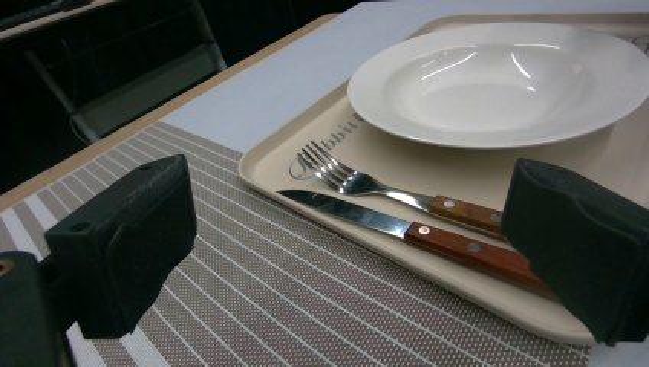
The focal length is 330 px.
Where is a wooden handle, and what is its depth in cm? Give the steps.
Location: (496, 262)
Opposite edges: (480, 271), (490, 244)
Apparent size = sqrt((490 - 480)**2 + (271 - 244)**2) = 29 px
Actual size ~ 1.5 cm
Distance = focal length * actual size / apparent size = 330 * 1.5 / 29 = 17.1 cm
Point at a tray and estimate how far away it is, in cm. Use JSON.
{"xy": [467, 175], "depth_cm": 22.8}
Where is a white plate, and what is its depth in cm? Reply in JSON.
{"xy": [492, 86], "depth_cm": 31.2}
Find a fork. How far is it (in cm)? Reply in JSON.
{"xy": [352, 182], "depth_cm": 24.4}
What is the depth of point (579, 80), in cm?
25.2
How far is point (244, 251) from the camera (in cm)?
21.9
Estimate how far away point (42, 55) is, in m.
1.346
